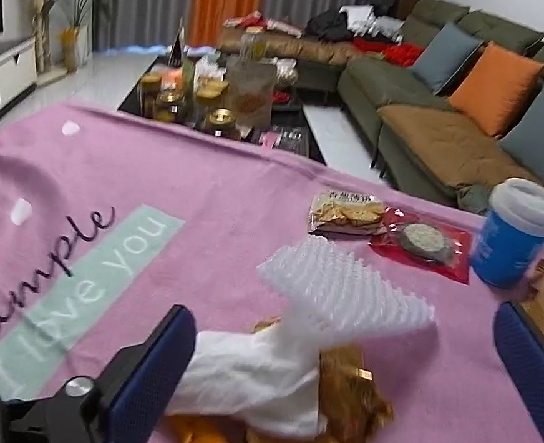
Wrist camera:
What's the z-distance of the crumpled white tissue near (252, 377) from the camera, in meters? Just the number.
0.154
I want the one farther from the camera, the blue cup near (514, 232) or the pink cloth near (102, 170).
pink cloth
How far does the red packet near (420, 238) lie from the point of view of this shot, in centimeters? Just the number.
28.4
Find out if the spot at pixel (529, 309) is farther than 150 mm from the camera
Yes
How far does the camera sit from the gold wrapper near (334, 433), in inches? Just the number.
5.8
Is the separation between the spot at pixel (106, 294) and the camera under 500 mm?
Yes
